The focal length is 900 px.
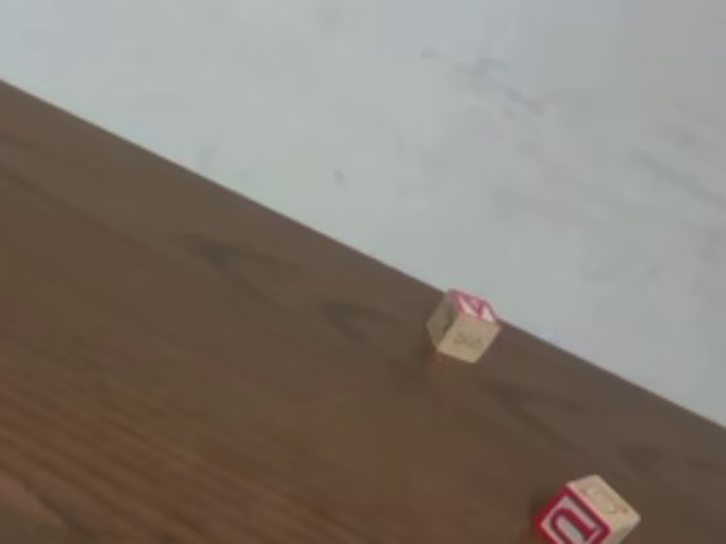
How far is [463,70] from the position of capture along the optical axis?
567 millimetres

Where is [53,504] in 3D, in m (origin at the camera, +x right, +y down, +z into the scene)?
(-0.110, 0.083, 0.305)

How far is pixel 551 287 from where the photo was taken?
24.60 inches

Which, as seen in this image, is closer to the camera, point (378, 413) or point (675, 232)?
point (378, 413)

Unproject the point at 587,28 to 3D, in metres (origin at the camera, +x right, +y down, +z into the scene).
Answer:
(0.129, -0.143, 0.559)

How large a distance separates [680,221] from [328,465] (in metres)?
0.317

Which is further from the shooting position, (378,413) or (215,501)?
(378,413)

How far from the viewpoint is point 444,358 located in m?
0.547

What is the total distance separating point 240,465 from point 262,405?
0.048 metres

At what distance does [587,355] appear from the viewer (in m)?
0.647

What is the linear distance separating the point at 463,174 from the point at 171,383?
0.889ft

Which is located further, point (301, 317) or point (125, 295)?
point (301, 317)

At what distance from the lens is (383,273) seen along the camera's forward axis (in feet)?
1.989

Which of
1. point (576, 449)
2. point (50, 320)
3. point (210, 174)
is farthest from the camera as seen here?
point (210, 174)

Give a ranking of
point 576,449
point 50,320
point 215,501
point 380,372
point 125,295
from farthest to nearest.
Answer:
point 576,449 > point 380,372 > point 125,295 > point 50,320 > point 215,501

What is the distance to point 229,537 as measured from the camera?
0.336 meters

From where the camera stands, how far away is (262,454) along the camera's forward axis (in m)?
0.388

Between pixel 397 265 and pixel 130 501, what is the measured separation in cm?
32.5

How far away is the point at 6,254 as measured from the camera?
1.355ft

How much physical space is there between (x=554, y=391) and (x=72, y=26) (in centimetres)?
38.2

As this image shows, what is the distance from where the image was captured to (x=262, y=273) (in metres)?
0.524

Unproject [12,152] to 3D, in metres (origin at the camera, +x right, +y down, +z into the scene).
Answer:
(-0.204, -0.070, 0.496)

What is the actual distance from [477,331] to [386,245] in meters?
0.097
